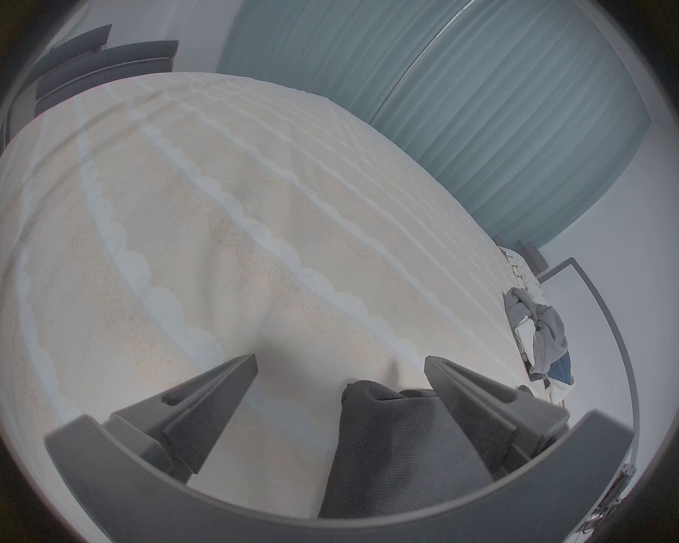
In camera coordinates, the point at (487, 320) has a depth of 0.247 m.
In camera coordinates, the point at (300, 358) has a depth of 0.092 m.
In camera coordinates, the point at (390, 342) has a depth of 0.127 m.
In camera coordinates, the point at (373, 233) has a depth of 0.191 m.
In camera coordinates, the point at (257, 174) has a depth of 0.152 m.
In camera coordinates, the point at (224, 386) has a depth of 0.058 m.
